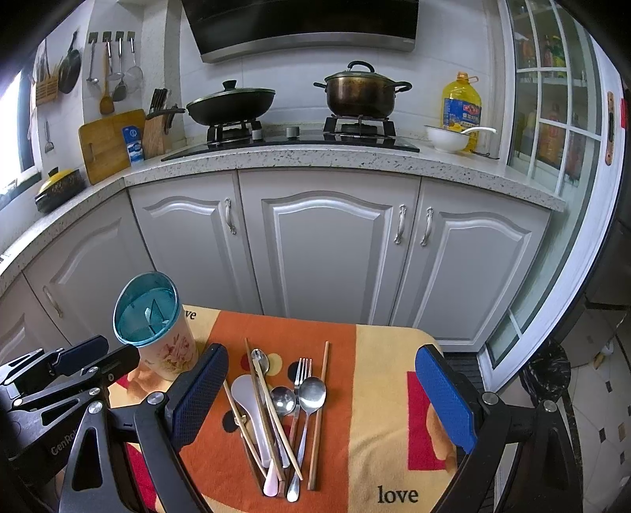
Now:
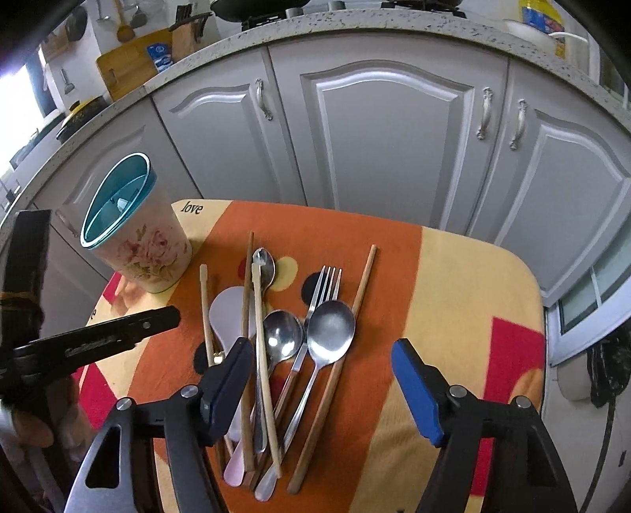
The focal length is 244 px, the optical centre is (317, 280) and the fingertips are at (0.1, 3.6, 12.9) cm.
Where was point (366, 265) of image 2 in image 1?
[324, 354]
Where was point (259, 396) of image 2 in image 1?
[277, 436]
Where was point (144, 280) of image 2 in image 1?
[169, 371]
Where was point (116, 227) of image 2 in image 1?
[161, 335]
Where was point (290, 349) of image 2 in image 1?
[291, 407]
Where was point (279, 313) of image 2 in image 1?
[279, 387]
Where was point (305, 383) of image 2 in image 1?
[302, 425]
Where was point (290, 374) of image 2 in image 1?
[293, 421]
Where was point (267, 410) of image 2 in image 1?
[285, 442]
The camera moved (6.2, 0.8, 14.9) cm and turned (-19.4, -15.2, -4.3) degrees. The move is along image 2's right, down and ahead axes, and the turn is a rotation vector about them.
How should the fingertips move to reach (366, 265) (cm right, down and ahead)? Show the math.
In image 1: (324, 354)
Lens distortion: small
Corrected for the turn = (324, 354) rotated by (19.4, 15.2, 4.3) degrees = (387, 273)
Shift in x = 387 - 366 = 21 px
Pixels from centre = 387 - 317 = 70 px
Depth = (focal length × move right - pixels from centre × move ahead) / shift = (244 × 6.2 - 70 × 14.9) / 21 = (1512.8 - 1043) / 21 = 469.8 / 21 = 22.4 cm
Right of the camera = (x - centre x) × depth / focal length = (366 - 317) × 22.4 / 244 = 4.5 cm
Down from the camera = (y - centre y) × depth / focal length = (265 - 280) × 22.4 / 244 = -1.4 cm
From the fingertips = (right, down, depth) - fingertips = (4.5, -1.4, 22.4) - (0.1, 3.6, 12.9) = (4.4, -5.0, 9.5) cm
Would closing now pinch that exact spot? no
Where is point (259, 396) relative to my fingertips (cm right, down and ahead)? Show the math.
In image 1: (277, 436)
Lens distortion: too large to triangulate
Estimated depth ≈ 17.5 cm
Right of the camera ≈ -4.7 cm
Down from the camera ≈ 9.3 cm
From the fingertips = (right, down, depth) - fingertips = (-4.7, 9.3, 17.5) - (0.1, 3.6, 12.9) = (-4.8, 5.7, 4.6) cm
Would closing now pinch that exact spot? no
